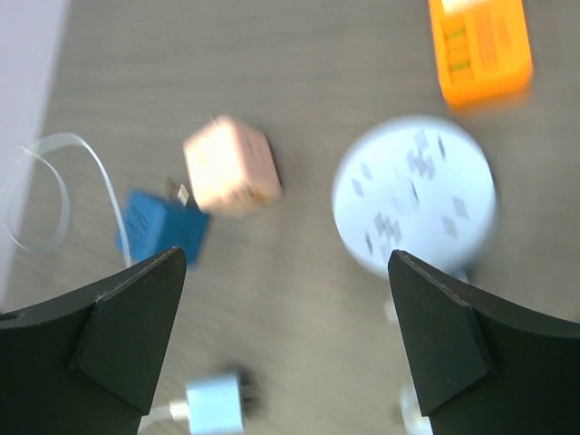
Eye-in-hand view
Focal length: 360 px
distance from the surface at (475, 328) to the surface at (86, 401) is roughly 9.1 cm
From where the picture was taken, the surface at (90, 281) is about 46.2 cm away.
The distance between the camera and the surface at (439, 236) comes out to 20.8 cm.
The estimated depth of the surface at (86, 401) from the camera is 8.0 cm.
The depth of the surface at (336, 106) is 29.4 cm.
Seen from the camera, the surface at (223, 66) lies at a depth of 37.3 cm.
Comparing the surface at (357, 54) with the surface at (475, 328), the nearer to the camera is the surface at (475, 328).
From the surface at (223, 66) to the surface at (90, 281) it is 32.3 cm.
